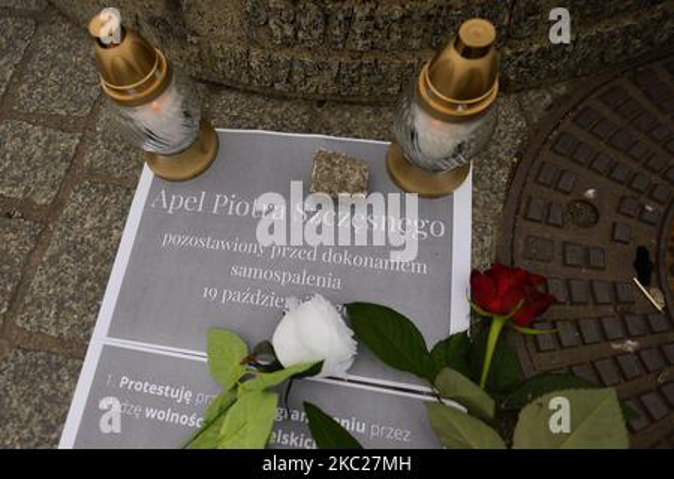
Before the grasp: does the glass candle lantern at x=447, y=114 fit within a 10 cm grip aperture? Answer yes or no.
Answer: Yes
Along whichever side is longest, how long is the red rose at x=509, y=292? A rough figure will do.
Answer: Roughly 7 cm
Hey, how wide's the gold candle cap at x=462, y=74? A rough figure will do.
Answer: Roughly 6 cm
The green rose leaf at x=581, y=421, length end to end? A rough figure will do.
Answer: Roughly 8 cm
From the image, estimate how long the gold candle cap at x=462, y=74 really is. A rough figure will do.
Answer: Roughly 8 cm
